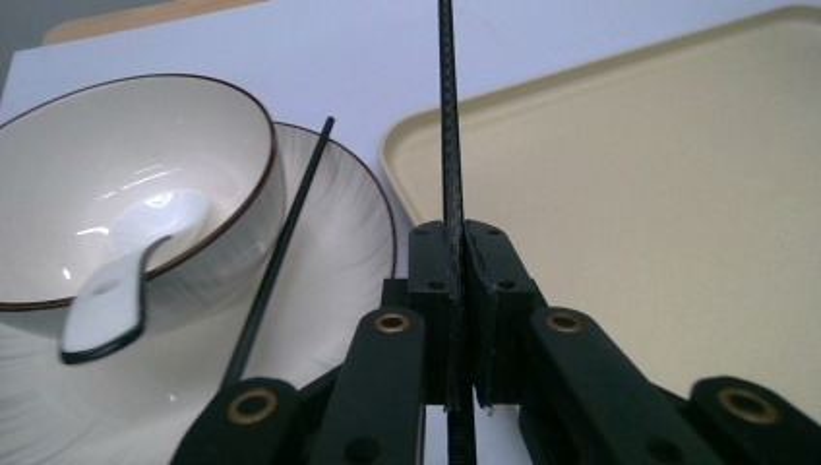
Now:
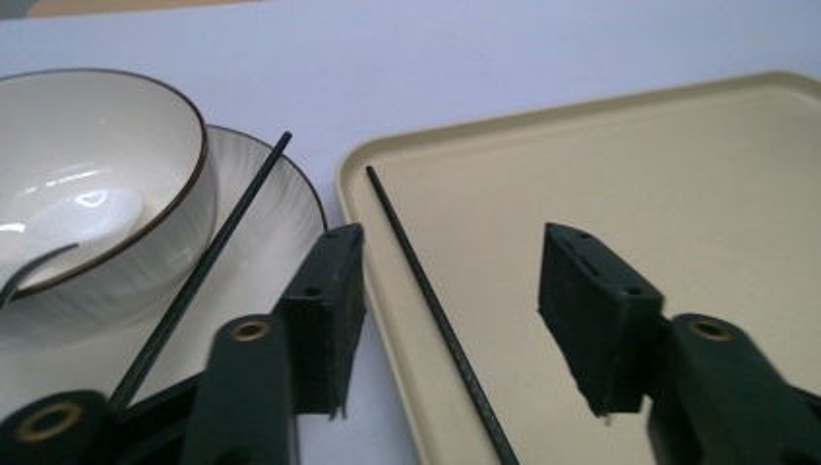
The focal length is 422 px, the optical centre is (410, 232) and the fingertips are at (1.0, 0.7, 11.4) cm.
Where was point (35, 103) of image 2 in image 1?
[107, 112]
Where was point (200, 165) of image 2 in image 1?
[272, 158]
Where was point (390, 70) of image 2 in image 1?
[409, 49]
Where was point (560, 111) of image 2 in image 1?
[582, 69]
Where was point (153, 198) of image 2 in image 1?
[218, 193]
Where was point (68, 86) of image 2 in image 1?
[135, 92]
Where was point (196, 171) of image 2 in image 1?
[270, 163]
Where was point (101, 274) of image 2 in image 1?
[210, 255]
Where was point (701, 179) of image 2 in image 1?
[729, 118]
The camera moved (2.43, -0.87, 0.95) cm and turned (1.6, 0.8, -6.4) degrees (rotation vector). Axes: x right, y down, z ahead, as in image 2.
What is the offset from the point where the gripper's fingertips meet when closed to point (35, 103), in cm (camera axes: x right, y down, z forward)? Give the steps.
In image 1: (107, 112)
Lens distortion: small
Corrected for the turn = (107, 112) rotated by (-1.6, -0.8, 6.4) degrees = (115, 90)
Parallax in x = 115 − 35 = 80 px
Pixels from centre = 115 − 410 = -295 px
Depth = (focal length × move right − pixels from centre × move ahead) ÷ parallax = (422 × 2.43 − (-295) × 0.95) ÷ 80 = (1025.46 − (-280.25)) ÷ 80 = 1305.71 ÷ 80 = 16.3 cm
Right of the camera ≈ -14.6 cm
Down from the camera ≈ -5.1 cm
Offset = (right, down, depth) − fingertips = (-14.6, -5.1, 16.3) − (1.0, 0.7, 11.4) = (-15.6, -5.8, 4.9) cm
If I closed now, would that point be between the fingertips? no
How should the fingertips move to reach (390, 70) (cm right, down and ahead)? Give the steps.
In image 1: (409, 49)
Lens distortion: small
Corrected for the turn = (409, 49) rotated by (-1.6, -0.8, 6.4) degrees = (423, 64)
Parallax in x = 423 − 390 = 33 px
Pixels from centre = 423 − 410 = 13 px
Depth = (focal length × move right − pixels from centre × move ahead) ÷ parallax = (422 × 2.43 − 13 × 0.95) ÷ 33 = (1025.46 − 12.35) ÷ 33 = 1013.11 ÷ 33 = 30.7 cm
Right of the camera = (x − centre x) × depth ÷ focal length = (390 − 410) × 30.7 ÷ 422 = -1.5 cm
Down from the camera = (y − centre y) × depth ÷ focal length = (70 − 232) × 30.7 ÷ 422 = -11.8 cm
Offset = (right, down, depth) − fingertips = (-1.5, -11.8, 30.7) − (1.0, 0.7, 11.4) = (-2.5, -12.5, 19.3) cm
If I closed now, would that point be between the fingertips? no
